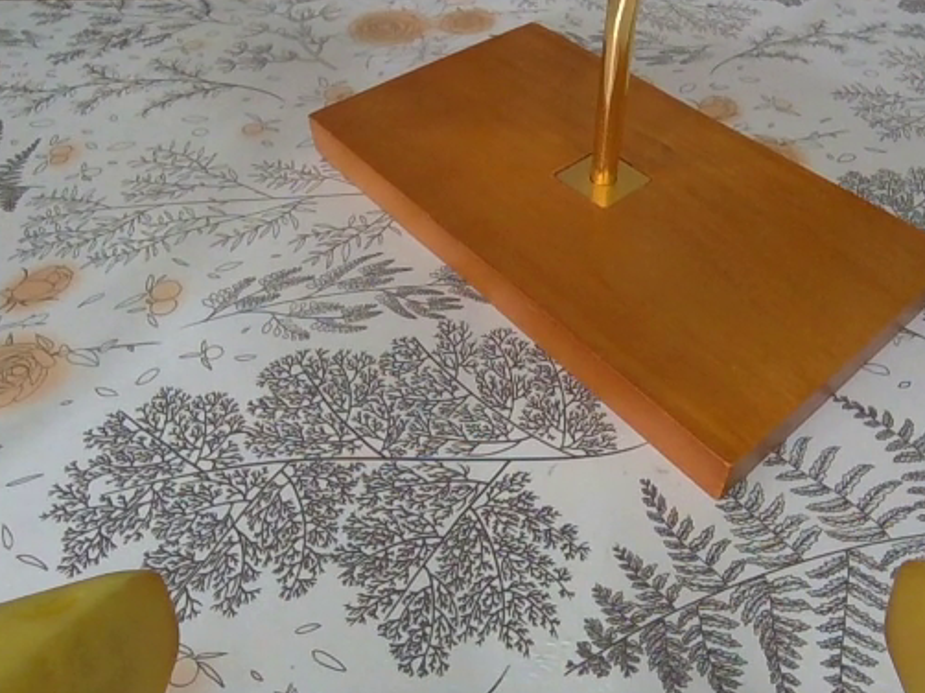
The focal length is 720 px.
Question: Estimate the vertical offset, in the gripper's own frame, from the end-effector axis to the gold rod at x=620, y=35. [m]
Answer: 0.060 meters up

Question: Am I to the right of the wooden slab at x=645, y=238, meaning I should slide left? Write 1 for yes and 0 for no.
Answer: 0

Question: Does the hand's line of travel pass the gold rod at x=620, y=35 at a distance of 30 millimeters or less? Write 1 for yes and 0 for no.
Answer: 0

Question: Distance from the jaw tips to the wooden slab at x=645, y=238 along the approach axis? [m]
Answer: 0.159 meters

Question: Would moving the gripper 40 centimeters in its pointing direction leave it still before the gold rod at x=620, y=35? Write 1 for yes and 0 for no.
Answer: 0

